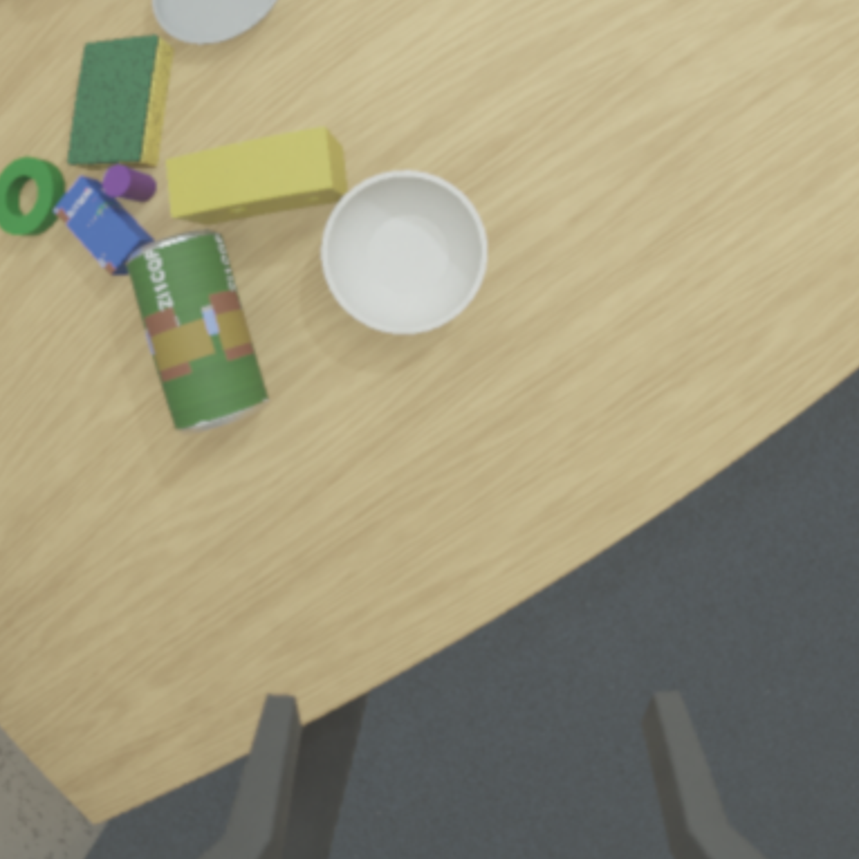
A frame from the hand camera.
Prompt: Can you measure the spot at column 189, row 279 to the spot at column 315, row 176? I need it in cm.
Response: 10cm

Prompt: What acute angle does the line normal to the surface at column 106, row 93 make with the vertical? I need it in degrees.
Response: 0°

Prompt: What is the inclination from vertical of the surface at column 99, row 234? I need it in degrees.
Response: 90°

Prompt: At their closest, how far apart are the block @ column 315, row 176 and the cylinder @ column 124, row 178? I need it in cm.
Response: 4cm

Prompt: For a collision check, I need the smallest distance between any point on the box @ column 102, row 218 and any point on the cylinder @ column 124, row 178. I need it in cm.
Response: 1cm

